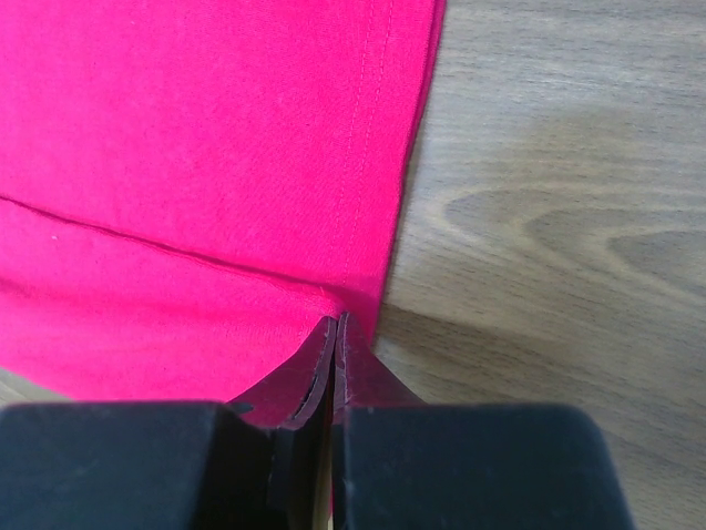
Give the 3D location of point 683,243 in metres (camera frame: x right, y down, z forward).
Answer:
(0.092, -0.006, 0.121)

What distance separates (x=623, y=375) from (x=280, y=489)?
0.395ft

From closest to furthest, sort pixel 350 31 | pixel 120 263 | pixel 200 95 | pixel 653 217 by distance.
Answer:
pixel 653 217, pixel 350 31, pixel 200 95, pixel 120 263

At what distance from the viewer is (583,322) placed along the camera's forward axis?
0.13 m

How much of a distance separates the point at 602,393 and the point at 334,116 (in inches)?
4.93

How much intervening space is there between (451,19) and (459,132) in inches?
1.34

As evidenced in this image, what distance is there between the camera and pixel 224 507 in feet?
0.11

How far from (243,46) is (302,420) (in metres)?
0.14

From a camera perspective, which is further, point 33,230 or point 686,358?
point 33,230

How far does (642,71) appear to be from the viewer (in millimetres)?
118

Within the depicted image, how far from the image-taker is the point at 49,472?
0.03 meters

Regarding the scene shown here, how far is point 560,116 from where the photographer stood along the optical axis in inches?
5.00

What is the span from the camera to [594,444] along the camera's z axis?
0.03m

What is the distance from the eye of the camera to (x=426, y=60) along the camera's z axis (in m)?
0.14

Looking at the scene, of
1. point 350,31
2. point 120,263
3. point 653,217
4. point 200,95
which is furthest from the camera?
point 120,263

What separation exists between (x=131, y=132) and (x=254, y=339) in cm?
10.3

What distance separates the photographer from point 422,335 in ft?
0.51

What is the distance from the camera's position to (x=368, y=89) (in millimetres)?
145

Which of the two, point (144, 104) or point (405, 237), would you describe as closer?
point (405, 237)

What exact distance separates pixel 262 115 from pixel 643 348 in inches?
5.80

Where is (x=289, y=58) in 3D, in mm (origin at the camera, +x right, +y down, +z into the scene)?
(-22, -72, 152)

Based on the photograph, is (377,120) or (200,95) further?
(200,95)

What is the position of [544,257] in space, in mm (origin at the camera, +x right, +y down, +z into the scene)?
(59, -2, 135)
